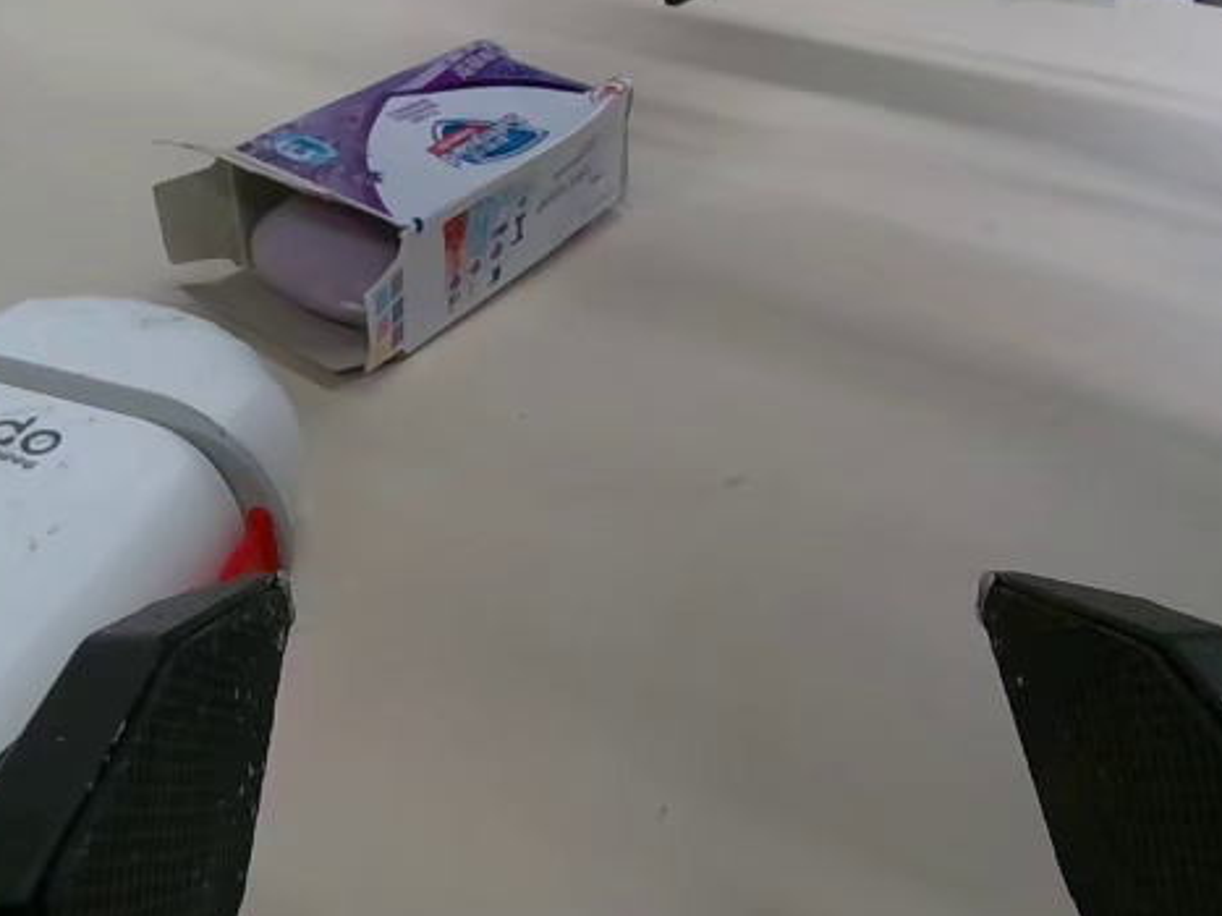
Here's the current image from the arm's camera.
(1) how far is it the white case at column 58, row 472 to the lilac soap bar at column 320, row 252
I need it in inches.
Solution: ~3.8 in.
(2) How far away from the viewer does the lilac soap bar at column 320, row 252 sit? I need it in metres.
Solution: ~0.224 m.
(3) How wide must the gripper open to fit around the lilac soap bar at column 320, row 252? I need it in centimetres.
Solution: ~2.4 cm.
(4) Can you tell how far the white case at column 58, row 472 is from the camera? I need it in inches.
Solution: ~5.8 in.
